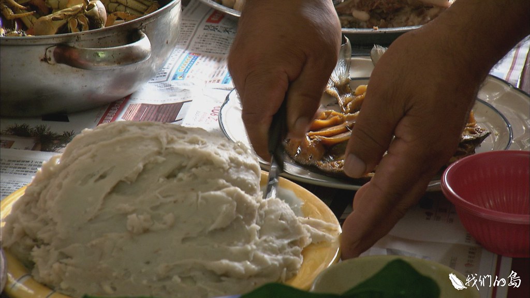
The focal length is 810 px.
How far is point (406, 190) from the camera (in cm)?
53.5
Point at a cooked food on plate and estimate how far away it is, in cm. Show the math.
Position in the image: (344, 119)
Edges: (286, 143), (487, 130)
Span in pixels = √((487 - 286)² + (143 - 130)²) = 201 px
Actual span ≈ 17.8 cm
Depth = focal length × actual span / span in pixels = 810 × 17.8 / 201 = 71.7 cm
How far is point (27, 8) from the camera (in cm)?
80.9
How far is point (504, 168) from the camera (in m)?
0.646
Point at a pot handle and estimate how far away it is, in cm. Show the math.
Position in the image: (101, 55)
Edges: (46, 59), (150, 51)
Span in pixels = √((150 - 46)² + (59 - 51)²) = 104 px
Actual span ≈ 9.1 cm
Depth = focal length × actual span / span in pixels = 810 × 9.1 / 104 = 70.9 cm
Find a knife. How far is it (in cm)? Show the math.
Position in the image: (276, 149)
Edges: (270, 196), (284, 99)
Span in pixels = √((284 - 270)² + (196 - 99)²) = 98 px
Actual span ≈ 7.3 cm
Depth = focal length × actual span / span in pixels = 810 × 7.3 / 98 = 60.3 cm
